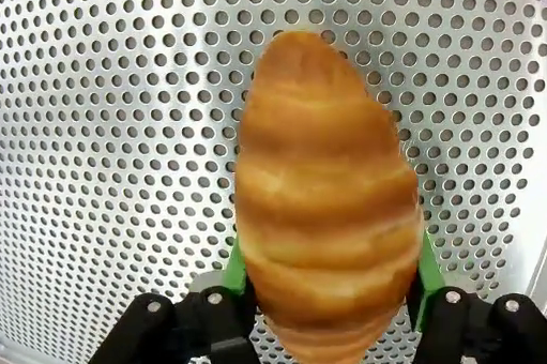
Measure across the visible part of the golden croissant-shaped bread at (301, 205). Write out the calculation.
Real span ≈ 5.4 cm
Edges: (237, 208), (416, 200)
Apparent span = √((416 - 237)² + (208 - 200)²) = 179 px
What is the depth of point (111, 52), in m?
0.130
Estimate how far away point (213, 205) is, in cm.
15.2
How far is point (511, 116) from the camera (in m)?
0.139
